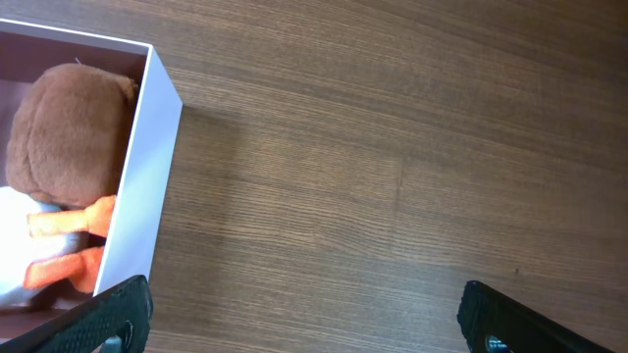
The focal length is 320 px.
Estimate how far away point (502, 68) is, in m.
0.377
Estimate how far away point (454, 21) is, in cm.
38.2
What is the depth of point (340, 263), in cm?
29.2
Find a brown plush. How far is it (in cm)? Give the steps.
Location: (73, 121)
Opposite edges: (55, 203), (85, 65)
Size in pixels = sqrt((85 - 55)^2 + (203 - 65)^2) = 141 px
Actual size ≈ 9.6 cm
Distance = focal length * actual size / size in pixels = 320 * 9.6 / 141 = 21.8 cm
